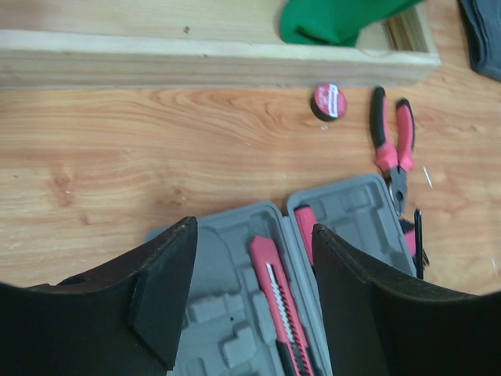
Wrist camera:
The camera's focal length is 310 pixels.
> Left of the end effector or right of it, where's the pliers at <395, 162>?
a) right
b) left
a
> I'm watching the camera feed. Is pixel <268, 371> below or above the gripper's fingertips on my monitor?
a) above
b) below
b
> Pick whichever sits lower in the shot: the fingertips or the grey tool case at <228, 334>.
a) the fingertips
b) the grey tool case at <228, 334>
b
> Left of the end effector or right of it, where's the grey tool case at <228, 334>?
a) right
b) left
b
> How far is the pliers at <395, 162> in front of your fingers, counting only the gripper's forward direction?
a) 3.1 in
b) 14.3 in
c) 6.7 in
c
